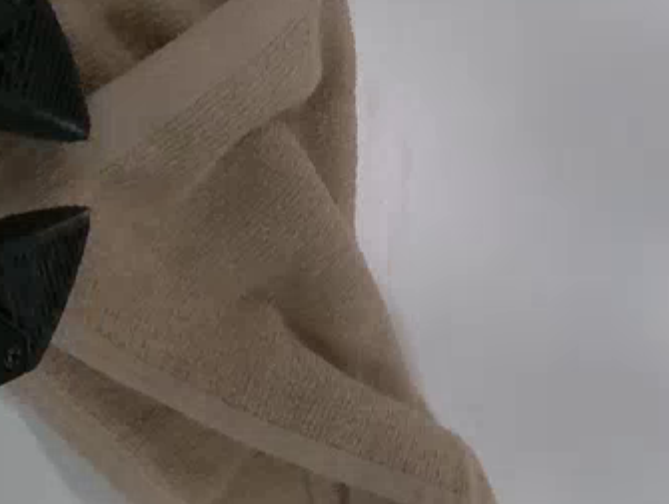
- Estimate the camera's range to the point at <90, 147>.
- 8.6 in
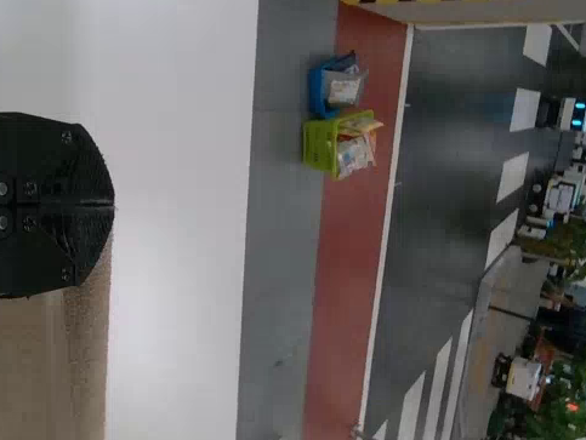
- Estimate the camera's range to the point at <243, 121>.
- 21.3 in
